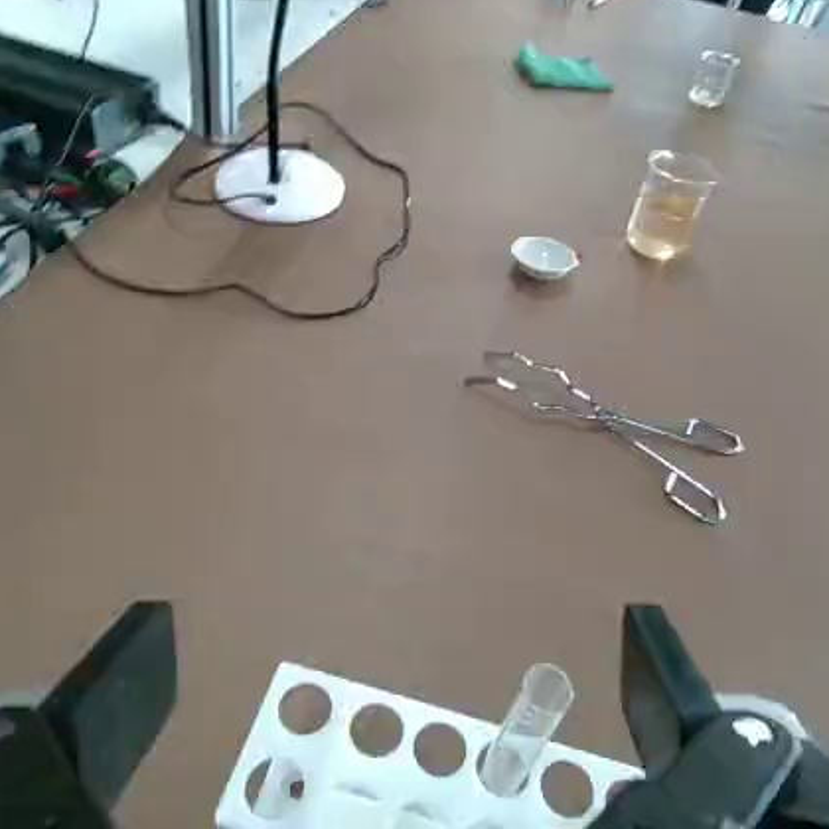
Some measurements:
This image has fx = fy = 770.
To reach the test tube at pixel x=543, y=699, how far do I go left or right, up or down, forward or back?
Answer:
0.044 meters to the right / 0.092 meters down / 0.123 meters forward
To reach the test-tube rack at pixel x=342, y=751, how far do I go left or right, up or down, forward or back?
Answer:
0.037 meters to the left / 0.133 meters down / 0.151 meters forward
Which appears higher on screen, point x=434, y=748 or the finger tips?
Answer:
the finger tips
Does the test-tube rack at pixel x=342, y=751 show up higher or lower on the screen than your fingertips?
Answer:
lower
